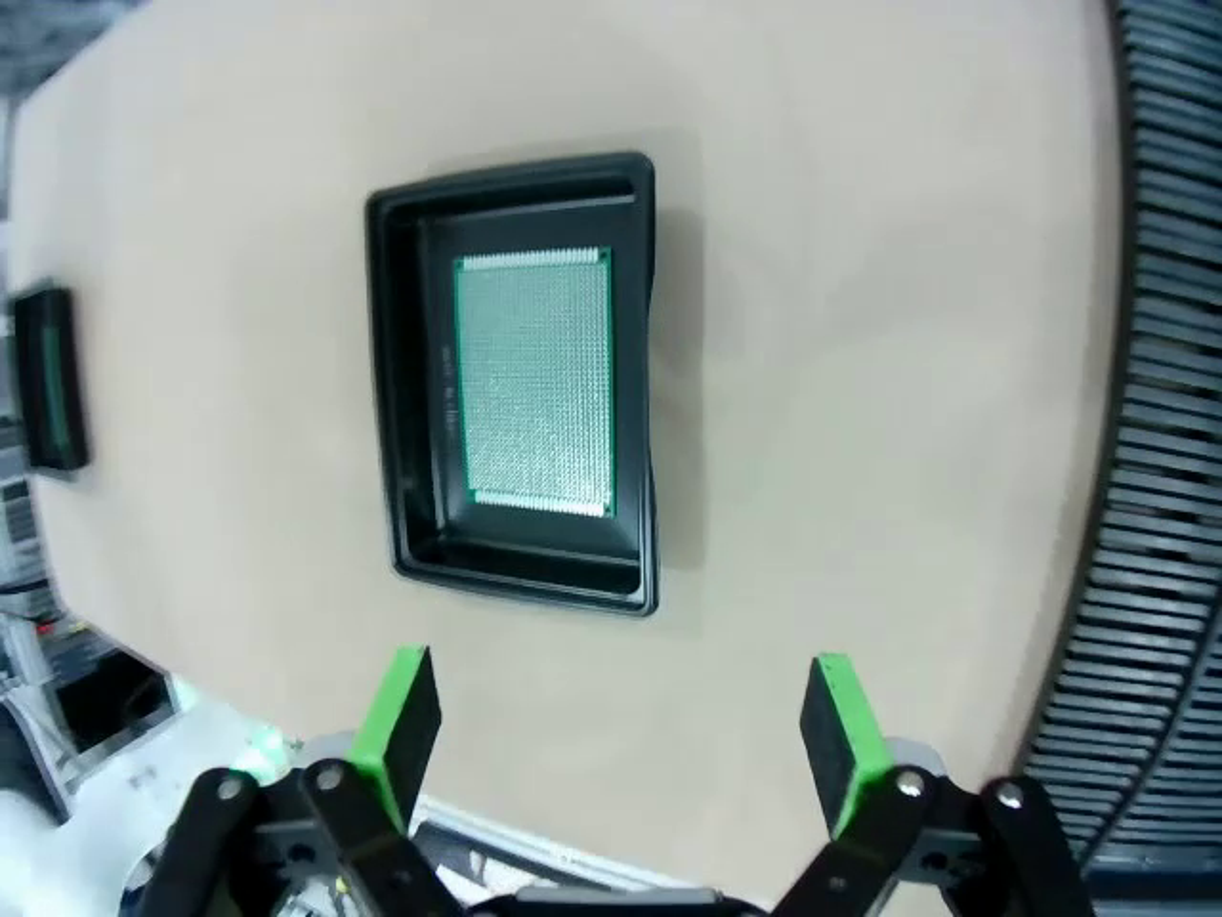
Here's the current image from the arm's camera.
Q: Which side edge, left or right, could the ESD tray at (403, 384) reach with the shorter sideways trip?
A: left
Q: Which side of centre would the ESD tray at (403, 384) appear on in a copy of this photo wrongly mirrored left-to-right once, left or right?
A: right
